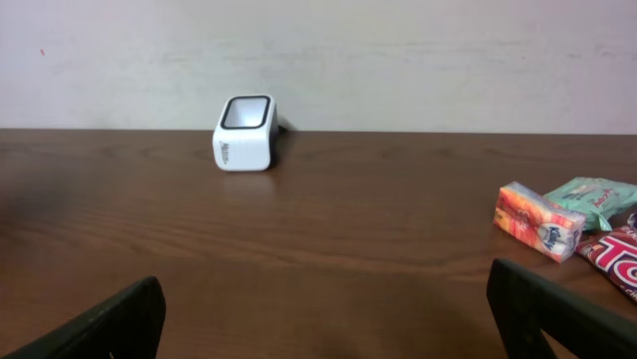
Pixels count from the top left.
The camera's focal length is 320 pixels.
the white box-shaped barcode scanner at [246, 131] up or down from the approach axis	Down.
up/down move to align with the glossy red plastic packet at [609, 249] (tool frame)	Down by 110 mm.
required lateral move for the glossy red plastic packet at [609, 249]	Right.
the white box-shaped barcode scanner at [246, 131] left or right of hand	Left.
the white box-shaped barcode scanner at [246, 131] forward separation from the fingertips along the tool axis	378 mm.
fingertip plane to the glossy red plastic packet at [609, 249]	170 mm.
